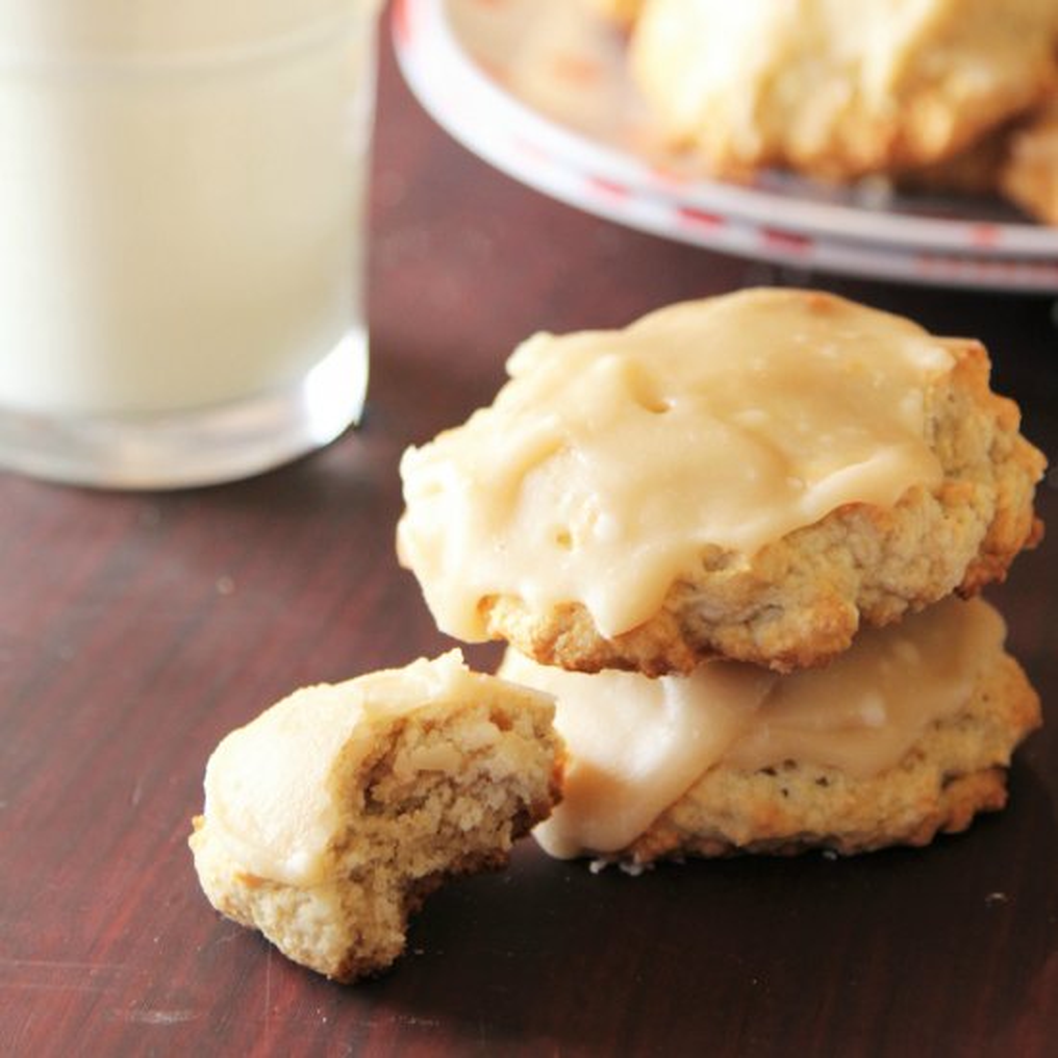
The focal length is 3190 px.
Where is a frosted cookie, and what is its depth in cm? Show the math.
Location: (722, 485)
Edges: (399, 531), (1028, 445)
Size in pixels = sqrt((1028 - 399)^2 + (531 - 445)^2) = 635 px
Real size ≈ 6.8 cm
Distance from the camera = focal length * real size / size in pixels = 3190 * 6.8 / 635 = 34.2 cm
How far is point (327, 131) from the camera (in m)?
0.422
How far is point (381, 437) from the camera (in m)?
0.441
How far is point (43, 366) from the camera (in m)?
0.419
